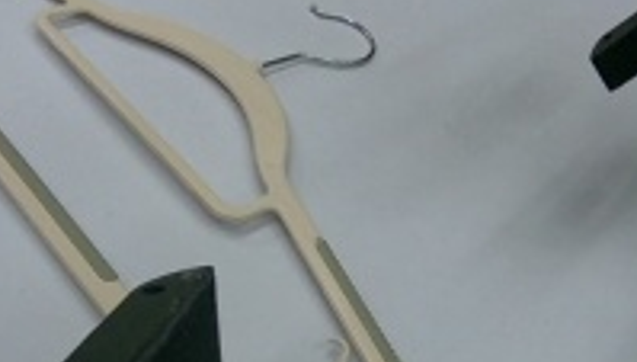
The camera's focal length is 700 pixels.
> What's the depth to the point at column 84, row 84?
about 32.5cm
> What distance is the point at column 446, row 110 from the camera at?
about 36.2cm
> Give me the depth of the point at column 436, row 110.
about 36.1cm
